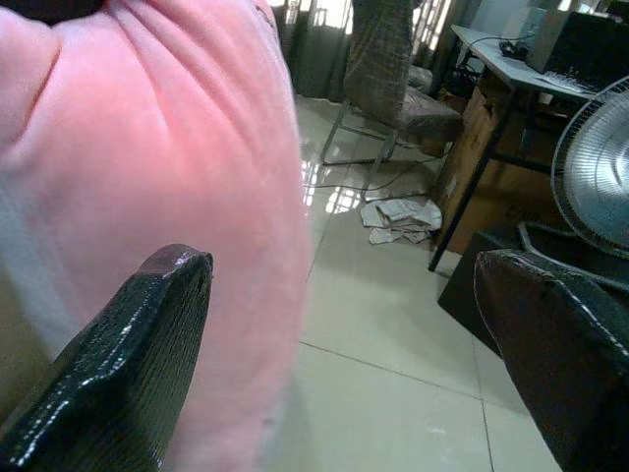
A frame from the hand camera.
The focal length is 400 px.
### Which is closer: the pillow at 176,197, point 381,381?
pillow at 176,197

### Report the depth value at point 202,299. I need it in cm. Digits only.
9.7

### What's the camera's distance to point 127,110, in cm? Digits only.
18.3

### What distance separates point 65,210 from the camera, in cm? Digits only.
17.8

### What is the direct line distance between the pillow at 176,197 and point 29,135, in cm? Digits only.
6.3

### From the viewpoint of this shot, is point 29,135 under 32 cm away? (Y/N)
Y

